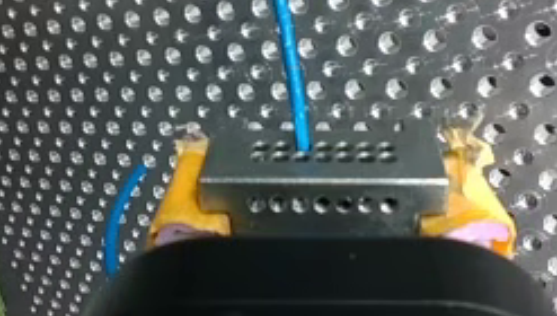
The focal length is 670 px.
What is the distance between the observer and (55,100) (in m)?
0.414

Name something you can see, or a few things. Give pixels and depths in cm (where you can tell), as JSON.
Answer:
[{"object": "connector", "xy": [323, 188], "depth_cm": 11.6}, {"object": "blue cable", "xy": [283, 19]}]

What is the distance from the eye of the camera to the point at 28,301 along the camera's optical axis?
0.543 metres

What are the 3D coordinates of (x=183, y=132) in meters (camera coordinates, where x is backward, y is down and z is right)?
(-0.369, -0.014, -0.051)

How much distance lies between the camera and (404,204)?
0.116 metres

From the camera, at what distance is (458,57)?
26.6 centimetres

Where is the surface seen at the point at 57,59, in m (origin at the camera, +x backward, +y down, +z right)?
(-0.395, -0.057, -0.126)

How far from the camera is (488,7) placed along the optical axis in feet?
0.819

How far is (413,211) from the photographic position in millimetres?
116

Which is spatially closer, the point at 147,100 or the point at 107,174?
the point at 147,100

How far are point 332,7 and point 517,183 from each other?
0.107 meters

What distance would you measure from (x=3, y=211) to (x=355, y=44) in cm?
32.4

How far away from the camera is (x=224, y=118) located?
0.348m

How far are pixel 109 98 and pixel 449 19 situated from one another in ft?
0.679

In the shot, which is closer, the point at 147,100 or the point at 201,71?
the point at 201,71

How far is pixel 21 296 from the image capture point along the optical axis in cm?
54.5

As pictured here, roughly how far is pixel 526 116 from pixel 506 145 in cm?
1.6

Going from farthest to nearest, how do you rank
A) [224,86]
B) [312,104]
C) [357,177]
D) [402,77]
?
[224,86] > [312,104] > [402,77] > [357,177]
